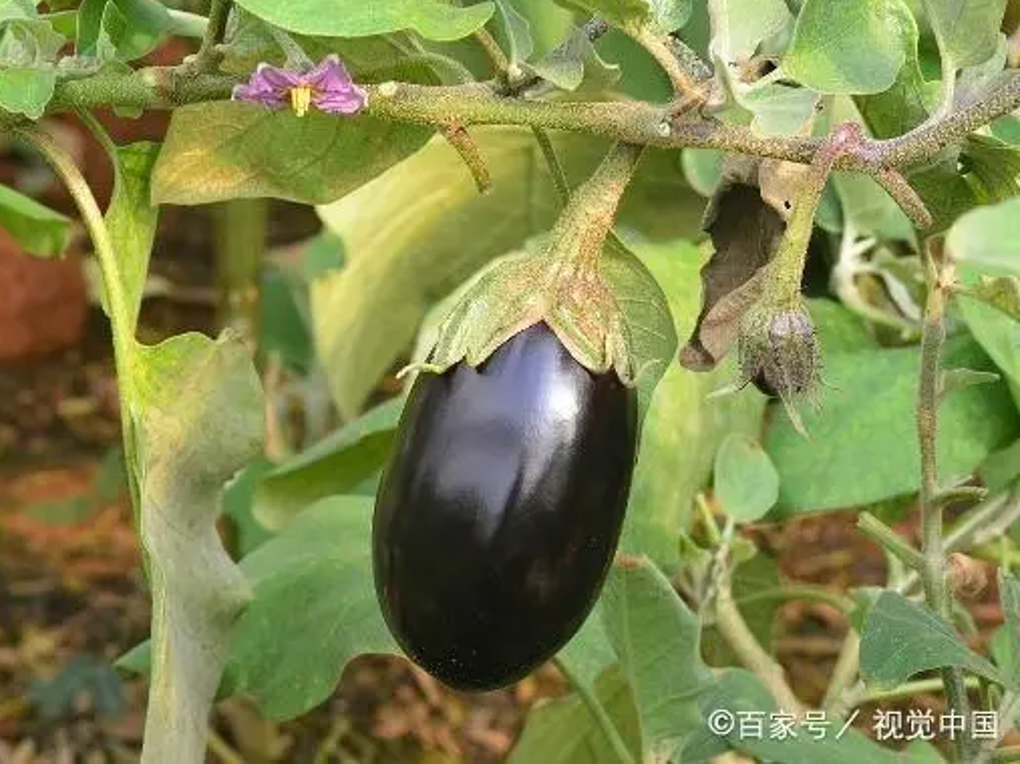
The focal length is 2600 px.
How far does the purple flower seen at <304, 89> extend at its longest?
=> 44 mm
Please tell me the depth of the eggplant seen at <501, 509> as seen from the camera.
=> 872 mm
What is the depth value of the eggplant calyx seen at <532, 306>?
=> 882 mm
